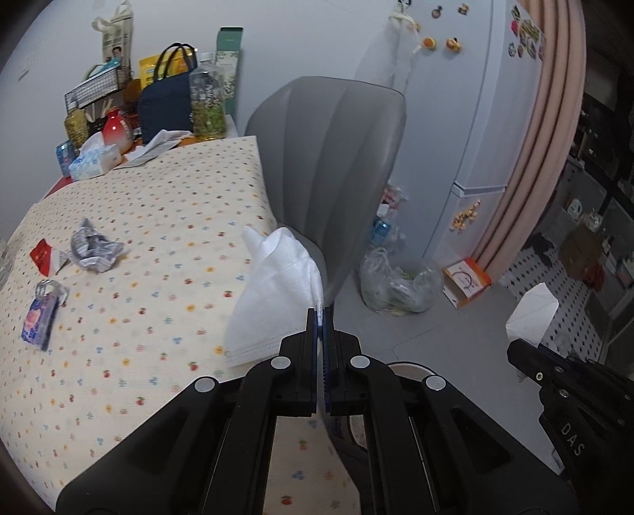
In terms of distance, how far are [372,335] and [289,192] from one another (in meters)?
0.668

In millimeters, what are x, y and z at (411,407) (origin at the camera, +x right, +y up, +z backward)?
(31, -50, -63)

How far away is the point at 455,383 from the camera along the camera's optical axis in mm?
797

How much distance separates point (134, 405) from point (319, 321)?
6.33 inches

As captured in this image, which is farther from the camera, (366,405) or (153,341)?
(153,341)

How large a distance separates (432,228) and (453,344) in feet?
1.779

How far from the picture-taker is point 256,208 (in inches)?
12.17

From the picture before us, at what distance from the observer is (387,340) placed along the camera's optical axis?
95.1 cm

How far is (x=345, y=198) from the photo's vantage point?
0.539m

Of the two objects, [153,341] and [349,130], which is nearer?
[153,341]

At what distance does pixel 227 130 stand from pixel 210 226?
0.404 meters

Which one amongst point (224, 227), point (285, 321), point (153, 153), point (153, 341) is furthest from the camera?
point (153, 153)

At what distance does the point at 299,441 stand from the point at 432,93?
1.070m

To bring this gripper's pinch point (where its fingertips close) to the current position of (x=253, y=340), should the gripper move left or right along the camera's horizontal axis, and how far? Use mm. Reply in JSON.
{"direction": "left", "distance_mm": 42}

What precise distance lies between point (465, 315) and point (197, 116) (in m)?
1.361

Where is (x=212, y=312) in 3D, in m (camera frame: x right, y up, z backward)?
(-0.088, -0.050, -0.191)

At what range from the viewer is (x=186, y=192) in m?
0.328

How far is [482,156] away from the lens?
2.242 feet

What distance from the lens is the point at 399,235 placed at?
3.684 feet

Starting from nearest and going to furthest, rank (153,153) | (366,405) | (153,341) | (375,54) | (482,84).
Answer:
(366,405) → (153,341) → (153,153) → (482,84) → (375,54)

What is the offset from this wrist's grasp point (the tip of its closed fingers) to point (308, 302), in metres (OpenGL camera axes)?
(-0.005, 0.007, -0.005)

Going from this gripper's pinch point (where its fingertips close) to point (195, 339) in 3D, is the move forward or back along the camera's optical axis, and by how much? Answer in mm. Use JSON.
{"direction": "forward", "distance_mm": 39}

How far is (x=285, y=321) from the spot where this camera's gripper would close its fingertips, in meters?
0.021

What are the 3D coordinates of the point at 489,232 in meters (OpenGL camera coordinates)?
(0.937, 0.116, -1.079)

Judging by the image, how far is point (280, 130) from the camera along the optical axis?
2.053 ft

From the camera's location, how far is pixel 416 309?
959 millimetres

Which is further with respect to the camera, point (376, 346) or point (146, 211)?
point (376, 346)
